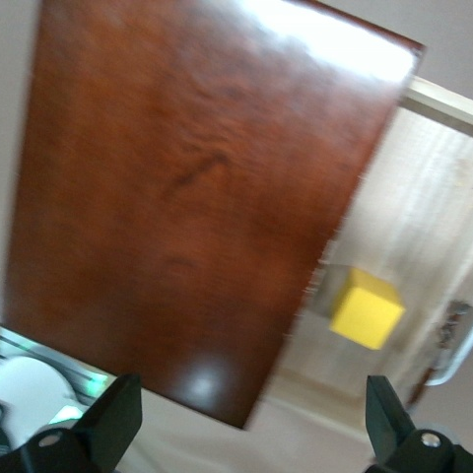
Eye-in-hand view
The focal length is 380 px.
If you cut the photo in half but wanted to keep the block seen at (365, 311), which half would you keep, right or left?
Right
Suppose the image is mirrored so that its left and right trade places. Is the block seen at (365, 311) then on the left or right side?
Left
